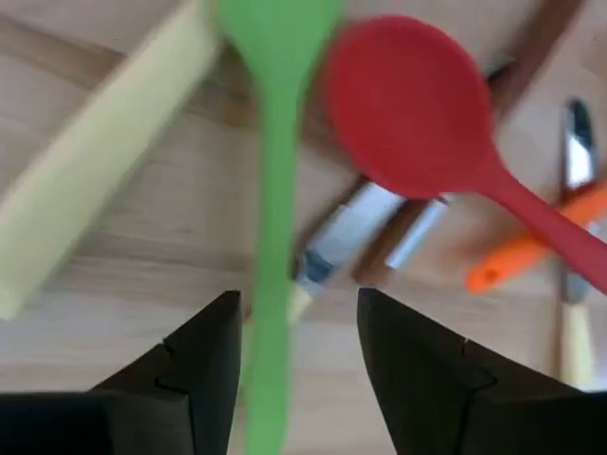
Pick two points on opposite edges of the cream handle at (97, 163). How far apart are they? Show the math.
Actual size ≈ 1.8 cm
Endpoints: (58, 133), (123, 183)
Size in the image = sqrt((123 - 58)^2 + (183 - 133)^2) = 82 px
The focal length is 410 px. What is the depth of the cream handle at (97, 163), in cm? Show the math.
Depth = focal length * actual size / size in the image = 410 * 1.8 / 82 = 9.0 cm
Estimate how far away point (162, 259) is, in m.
0.116
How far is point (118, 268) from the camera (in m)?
0.112
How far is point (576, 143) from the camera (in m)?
0.164
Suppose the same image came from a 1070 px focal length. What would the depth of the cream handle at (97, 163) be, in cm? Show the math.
Depth = focal length * actual size / size in the image = 1070 * 1.8 / 82 = 23.5 cm
